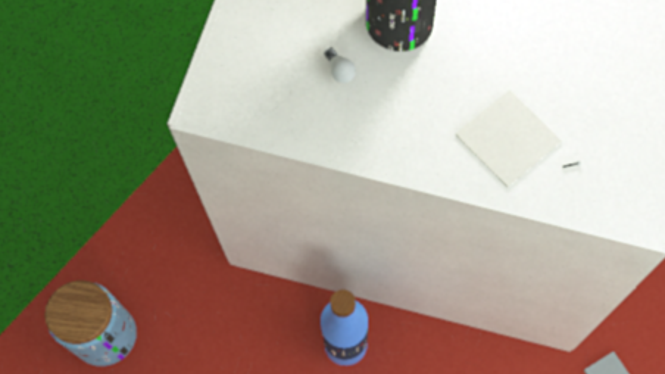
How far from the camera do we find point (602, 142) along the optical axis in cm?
92.8

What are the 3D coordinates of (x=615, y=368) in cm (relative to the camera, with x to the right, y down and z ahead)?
(39.8, 25.6, 128.6)

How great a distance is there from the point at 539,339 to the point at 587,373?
0.084m

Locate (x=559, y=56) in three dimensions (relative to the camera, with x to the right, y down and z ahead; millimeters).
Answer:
(237, -136, 966)

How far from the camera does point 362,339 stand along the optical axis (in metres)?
1.203

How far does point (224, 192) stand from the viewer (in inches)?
42.52

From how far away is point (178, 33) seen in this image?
95.53 inches

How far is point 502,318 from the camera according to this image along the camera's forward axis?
124.3 cm

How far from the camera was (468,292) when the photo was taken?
1.175 m

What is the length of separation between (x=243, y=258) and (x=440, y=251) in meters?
0.358

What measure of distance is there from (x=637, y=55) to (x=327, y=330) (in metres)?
0.502

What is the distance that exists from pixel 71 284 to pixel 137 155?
111.2 cm

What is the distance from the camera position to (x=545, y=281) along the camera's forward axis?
41.65 inches

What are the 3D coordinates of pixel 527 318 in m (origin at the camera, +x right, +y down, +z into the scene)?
(0.256, 0.173, 1.211)

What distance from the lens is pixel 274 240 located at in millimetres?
1200

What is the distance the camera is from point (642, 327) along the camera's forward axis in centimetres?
131.2
